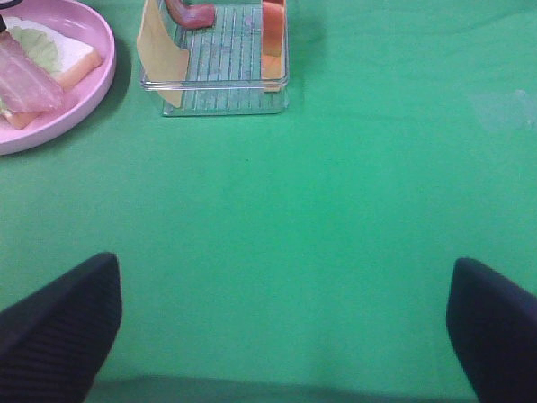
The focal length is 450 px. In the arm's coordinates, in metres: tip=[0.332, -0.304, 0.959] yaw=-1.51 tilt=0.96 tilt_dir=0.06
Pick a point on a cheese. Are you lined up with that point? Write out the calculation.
Cheese: at (160, 52)
Spot straight below the gripper: (280, 401)
Error right in the image ~ -0.112 m
Error up in the image ~ 0.289 m
Image right, in the arm's axes = (cos(yaw), sin(yaw)) = (cos(-1.51), sin(-1.51)) = (0.061, -0.998)
Image up, in the arm's axes = (-sin(yaw), cos(yaw)) = (0.998, 0.061)
Move = error right * image right + error up * image up = -0.112 * (0.061, -0.998) + 0.289 * (0.998, 0.061) = (0.282, 0.129) m
Target = tip + move = (0.332, -0.304) + (0.282, 0.129) = (0.614, -0.175) m
Length of the move = sqrt(0.282**2 + 0.129**2) = 0.310 m
Lined up (within 0.02 m)? 0.310 >= 0.02, so no
